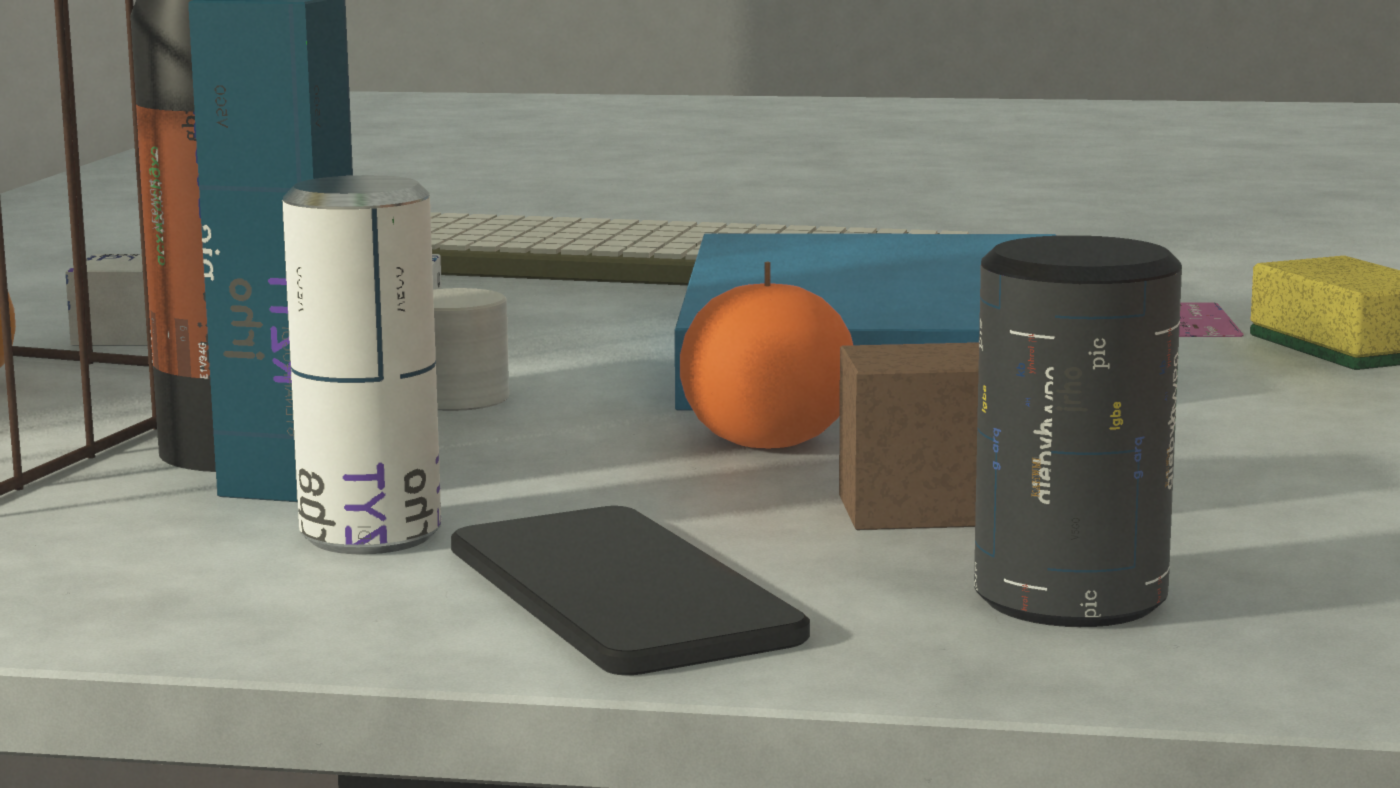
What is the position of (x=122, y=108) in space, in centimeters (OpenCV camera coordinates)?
(-47.5, -23.5, 193.1)

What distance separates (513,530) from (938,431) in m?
0.16

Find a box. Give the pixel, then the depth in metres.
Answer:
[244,174], 0.903 metres

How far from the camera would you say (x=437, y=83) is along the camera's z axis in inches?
142.54

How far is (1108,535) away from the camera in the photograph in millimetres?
770

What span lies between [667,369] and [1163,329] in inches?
16.68

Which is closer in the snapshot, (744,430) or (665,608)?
(665,608)

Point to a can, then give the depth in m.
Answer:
(363, 362), 0.843 m

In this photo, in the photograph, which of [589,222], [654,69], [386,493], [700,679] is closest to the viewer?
[700,679]

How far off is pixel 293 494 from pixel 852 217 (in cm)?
72.6

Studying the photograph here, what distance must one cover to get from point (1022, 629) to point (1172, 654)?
0.169 ft

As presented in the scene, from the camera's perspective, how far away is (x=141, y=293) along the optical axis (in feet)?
3.96

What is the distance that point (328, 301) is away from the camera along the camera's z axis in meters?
0.84

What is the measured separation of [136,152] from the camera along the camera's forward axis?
1016 millimetres

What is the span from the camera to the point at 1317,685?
28.61 inches

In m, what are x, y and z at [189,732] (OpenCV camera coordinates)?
(-0.162, 0.107, 0.744)

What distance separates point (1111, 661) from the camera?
0.75 meters

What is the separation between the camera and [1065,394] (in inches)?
29.87

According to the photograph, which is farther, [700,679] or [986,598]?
[986,598]
